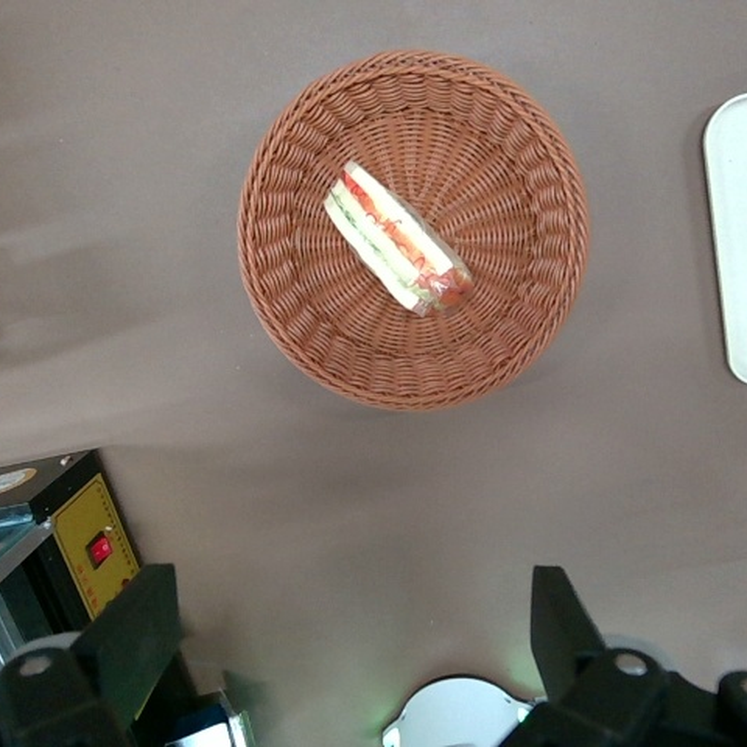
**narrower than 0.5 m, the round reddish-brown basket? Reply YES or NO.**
YES.

